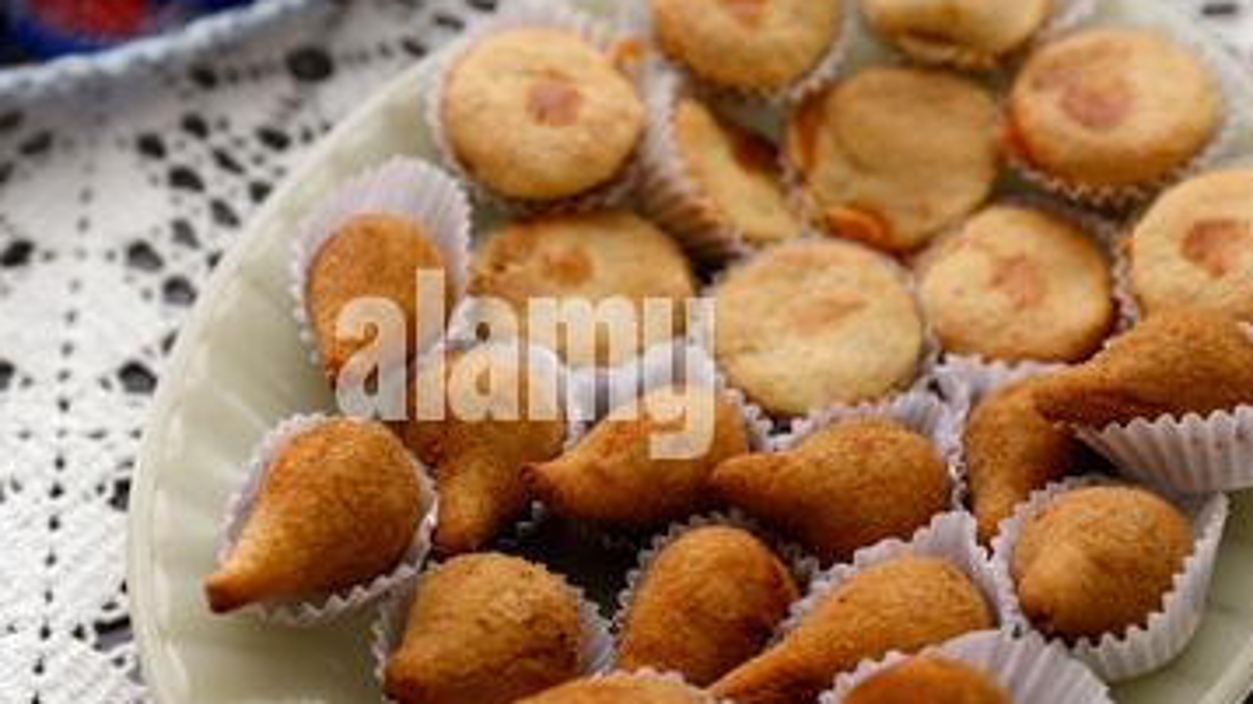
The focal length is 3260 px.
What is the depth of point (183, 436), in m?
0.580
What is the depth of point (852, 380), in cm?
58.3
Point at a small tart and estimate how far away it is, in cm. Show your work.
Position in the image: (589, 278)
Opposite edges: (470, 274), (691, 292)
Span in pixels = √((691 - 470)² + (292 - 274)²) = 222 px
Real span ≈ 4.1 cm
Distance from the camera = focal length · real span / span in pixels = 3260 · 4.1 / 222 = 60.2 cm
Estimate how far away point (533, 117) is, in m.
0.613
